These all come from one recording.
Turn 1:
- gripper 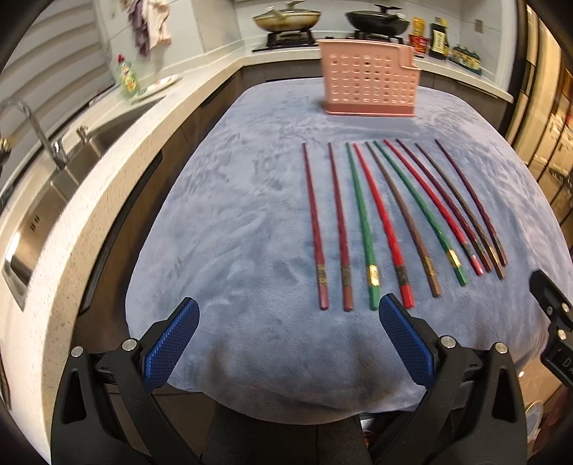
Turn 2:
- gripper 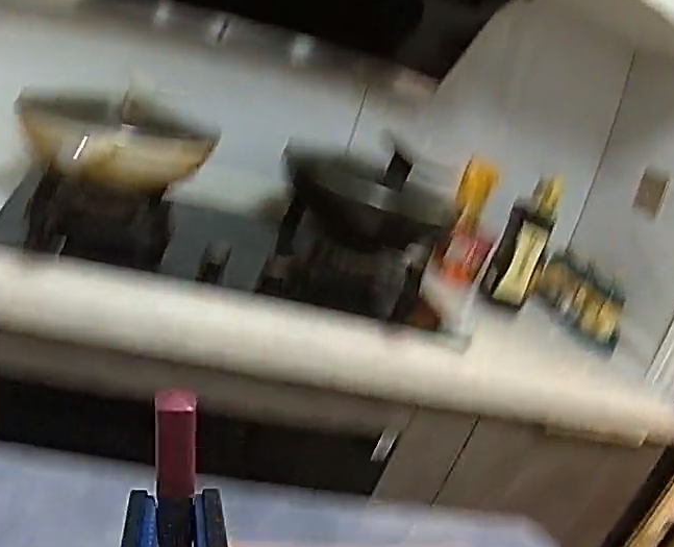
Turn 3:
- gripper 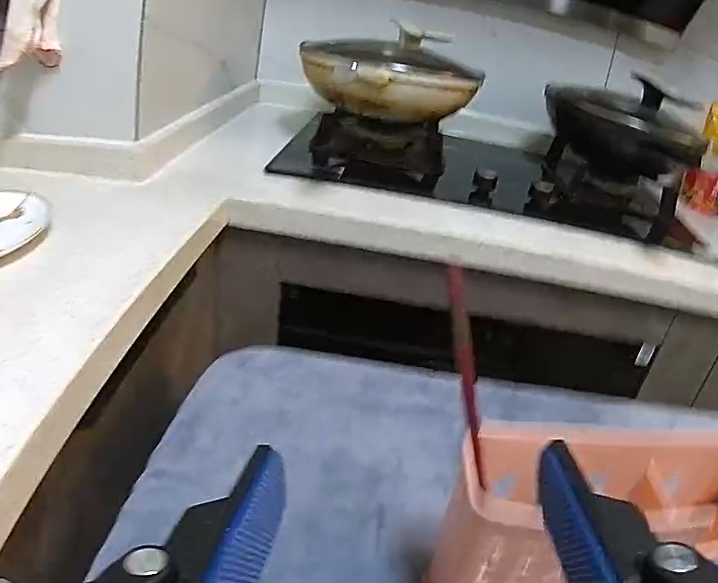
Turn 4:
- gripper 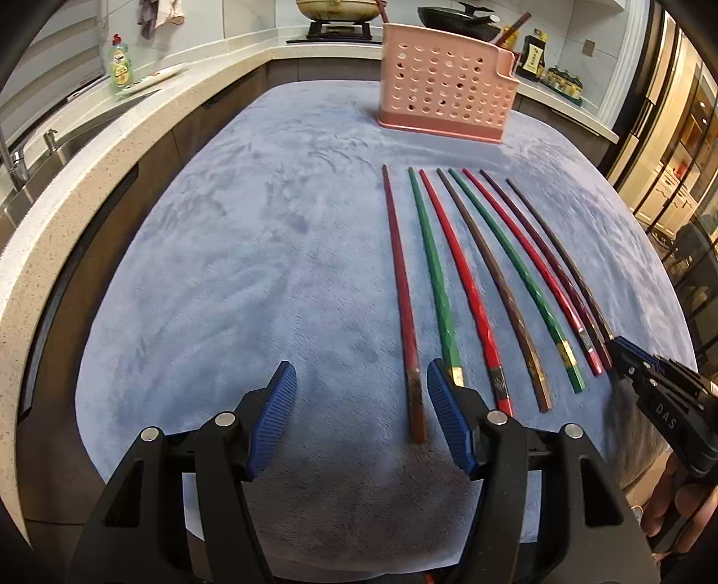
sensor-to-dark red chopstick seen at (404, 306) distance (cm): 17
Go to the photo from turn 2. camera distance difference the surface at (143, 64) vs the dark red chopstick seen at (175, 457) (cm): 108
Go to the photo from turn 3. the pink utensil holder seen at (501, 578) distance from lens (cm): 26
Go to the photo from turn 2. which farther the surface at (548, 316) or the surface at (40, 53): surface at (548, 316)
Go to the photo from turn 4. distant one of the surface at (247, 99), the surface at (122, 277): surface at (247, 99)
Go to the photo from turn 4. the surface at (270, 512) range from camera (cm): 10
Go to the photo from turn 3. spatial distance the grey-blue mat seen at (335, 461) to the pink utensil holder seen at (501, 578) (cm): 20
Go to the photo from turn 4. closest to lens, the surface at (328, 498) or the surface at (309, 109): surface at (328, 498)
